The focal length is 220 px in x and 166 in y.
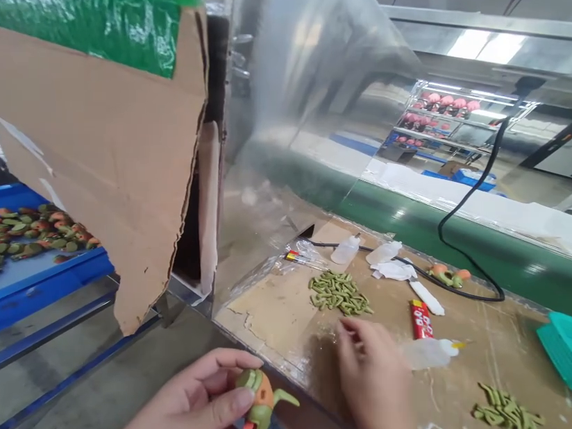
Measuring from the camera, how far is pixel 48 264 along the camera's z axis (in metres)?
0.51

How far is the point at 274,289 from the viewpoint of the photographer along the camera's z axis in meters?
0.36

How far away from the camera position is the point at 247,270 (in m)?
0.28

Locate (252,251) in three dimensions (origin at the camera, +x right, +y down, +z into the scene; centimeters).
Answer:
(-4.4, 6.3, 28.5)

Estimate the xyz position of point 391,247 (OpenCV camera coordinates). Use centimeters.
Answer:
(20.9, 8.7, 43.7)

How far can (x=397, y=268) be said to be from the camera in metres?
0.45

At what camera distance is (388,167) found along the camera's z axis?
105.0 centimetres

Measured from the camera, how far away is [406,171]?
1.06 m

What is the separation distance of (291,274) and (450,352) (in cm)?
23.8

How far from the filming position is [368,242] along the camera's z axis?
531mm

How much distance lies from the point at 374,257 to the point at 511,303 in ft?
1.06

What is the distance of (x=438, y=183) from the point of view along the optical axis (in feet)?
3.26

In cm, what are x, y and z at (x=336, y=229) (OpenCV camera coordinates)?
(12.8, 4.9, 55.6)

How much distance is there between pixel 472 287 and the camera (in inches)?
19.04
